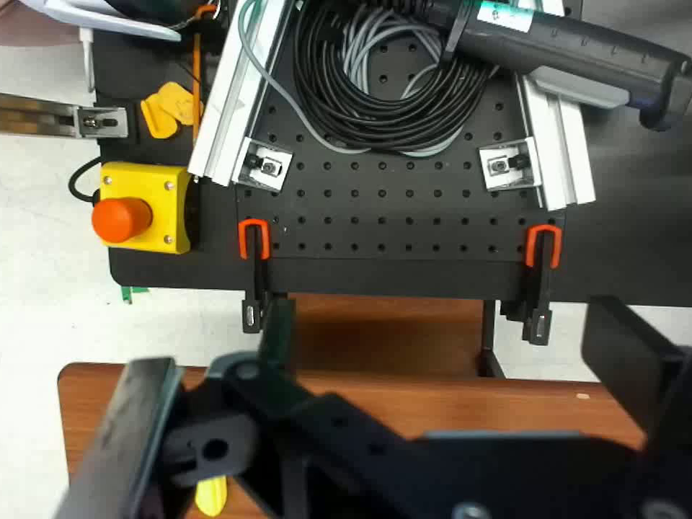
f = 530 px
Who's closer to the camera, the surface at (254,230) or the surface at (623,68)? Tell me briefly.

The surface at (623,68), by the look of it.

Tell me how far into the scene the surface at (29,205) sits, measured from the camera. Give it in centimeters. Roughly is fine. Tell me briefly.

That's 132 cm.

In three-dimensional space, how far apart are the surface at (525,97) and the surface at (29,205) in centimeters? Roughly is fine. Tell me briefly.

Close to 128 cm.

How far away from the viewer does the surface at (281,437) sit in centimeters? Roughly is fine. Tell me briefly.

10 cm from the camera.

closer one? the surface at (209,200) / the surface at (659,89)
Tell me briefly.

The surface at (659,89), by the look of it.

